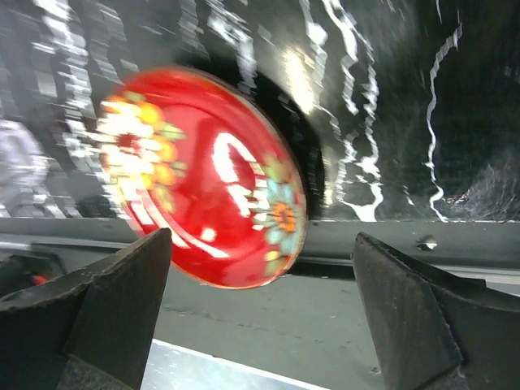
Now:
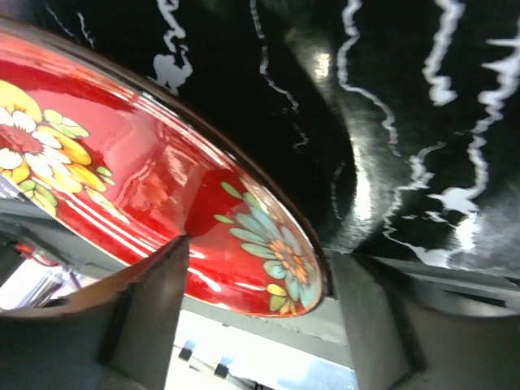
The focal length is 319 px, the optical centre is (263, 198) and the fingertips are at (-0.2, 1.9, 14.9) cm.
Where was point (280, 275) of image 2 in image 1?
[275, 241]
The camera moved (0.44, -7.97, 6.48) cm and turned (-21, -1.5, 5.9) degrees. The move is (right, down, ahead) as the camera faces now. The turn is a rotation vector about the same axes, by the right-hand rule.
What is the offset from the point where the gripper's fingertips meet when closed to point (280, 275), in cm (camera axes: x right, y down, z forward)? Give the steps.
Same point in image 1: (275, 241)
Lens distortion: small
With the camera's turn undone = (275, 241) rotated by (21, 1.5, -5.9) degrees = (282, 121)
Parallax in y = 121 − 275 = -154 px
Pixels from centre = 121 − 198 = -77 px
Depth = (focal length × move down − pixels from centre × move ahead) / parallax = (319 × (-7.97) − (-77) × 6.48) / (-154) = (-2542.43 − (-498.96)) / (-154) = -2043.47 / (-154) = 13.3 cm
Right of the camera = (x − centre x) × depth / focal length = (280 − 263) × 13.3 / 319 = 0.7 cm
Down from the camera = (y − centre y) × depth / focal length = (275 − 198) × 13.3 / 319 = 3.2 cm
Offset = (right, down, depth) − fingertips = (0.7, 3.2, 13.3) − (-0.2, 1.9, 14.9) = (0.9, 1.3, -1.6) cm
Would closing now pinch that exact spot? yes
